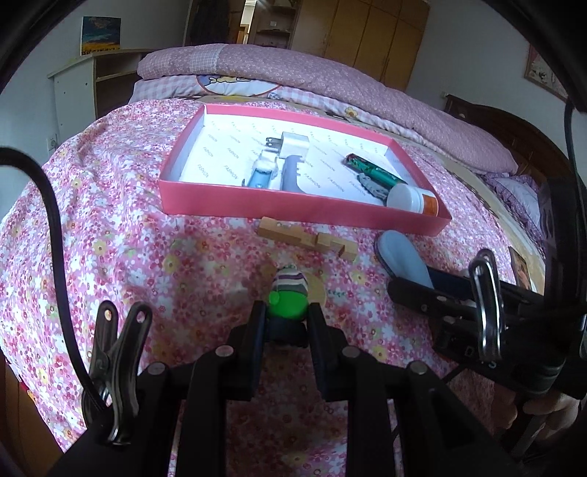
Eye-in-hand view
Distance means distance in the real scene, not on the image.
The point at (x=459, y=313) and the point at (x=254, y=99) are 28.1 in apart.
The Euclidean distance from the point at (x=368, y=353) to the point at (x=365, y=246) measures 4.7 in.
Measured point to point, the point at (x=224, y=315) and the point at (x=435, y=345) are 4.7 in apart.
The point at (x=254, y=99) appears at a camera distance of 22.4 in.
Of the point at (x=224, y=315) and the point at (x=365, y=246), the one farther from the camera is the point at (x=365, y=246).
